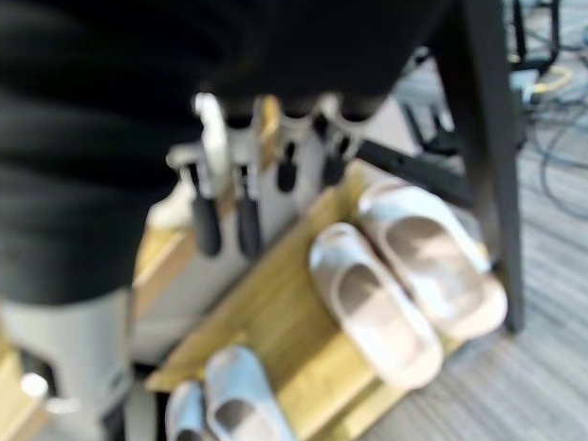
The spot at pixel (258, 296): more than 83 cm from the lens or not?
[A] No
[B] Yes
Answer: A
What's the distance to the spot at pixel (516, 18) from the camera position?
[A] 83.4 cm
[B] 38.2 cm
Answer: A
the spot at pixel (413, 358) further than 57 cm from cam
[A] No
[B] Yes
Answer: A
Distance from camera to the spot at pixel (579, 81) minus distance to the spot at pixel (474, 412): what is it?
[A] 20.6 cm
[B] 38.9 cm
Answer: A
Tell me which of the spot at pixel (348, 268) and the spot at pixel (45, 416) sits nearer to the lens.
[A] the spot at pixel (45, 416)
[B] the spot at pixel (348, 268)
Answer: A
